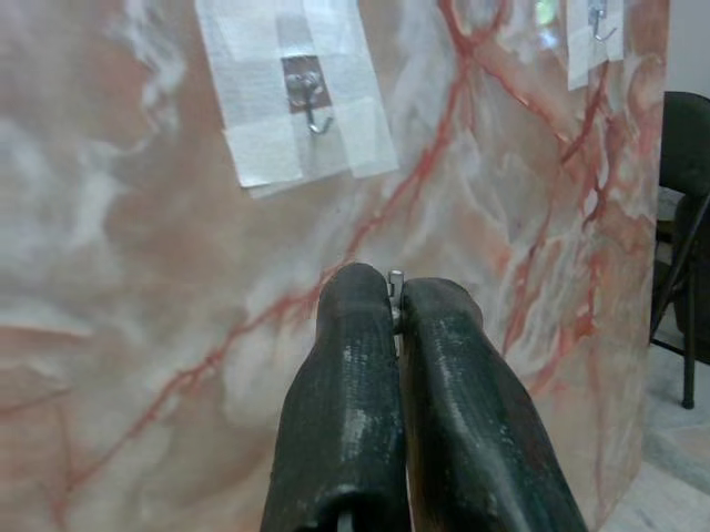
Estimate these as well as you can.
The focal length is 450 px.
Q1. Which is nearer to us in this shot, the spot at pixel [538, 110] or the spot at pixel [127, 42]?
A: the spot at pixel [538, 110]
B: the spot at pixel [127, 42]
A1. B: the spot at pixel [127, 42]

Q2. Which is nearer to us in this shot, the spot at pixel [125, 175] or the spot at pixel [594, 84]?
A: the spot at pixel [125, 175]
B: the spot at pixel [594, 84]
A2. A: the spot at pixel [125, 175]

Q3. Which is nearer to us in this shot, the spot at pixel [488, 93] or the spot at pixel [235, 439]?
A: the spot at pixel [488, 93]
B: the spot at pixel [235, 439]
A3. B: the spot at pixel [235, 439]

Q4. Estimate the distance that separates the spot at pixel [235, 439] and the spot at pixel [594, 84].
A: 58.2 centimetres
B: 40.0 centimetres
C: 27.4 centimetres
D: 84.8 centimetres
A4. B: 40.0 centimetres

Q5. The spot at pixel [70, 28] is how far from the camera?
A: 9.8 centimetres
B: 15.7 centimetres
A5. B: 15.7 centimetres

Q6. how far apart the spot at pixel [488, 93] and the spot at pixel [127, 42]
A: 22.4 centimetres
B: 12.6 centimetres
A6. A: 22.4 centimetres

